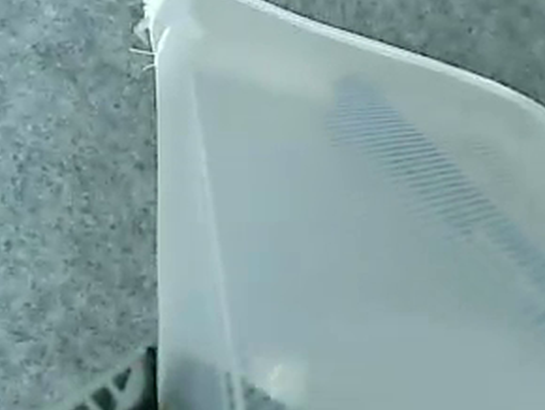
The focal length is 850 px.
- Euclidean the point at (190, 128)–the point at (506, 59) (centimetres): 10.2
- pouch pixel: (399, 303)
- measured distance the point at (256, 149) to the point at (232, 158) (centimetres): 0.8
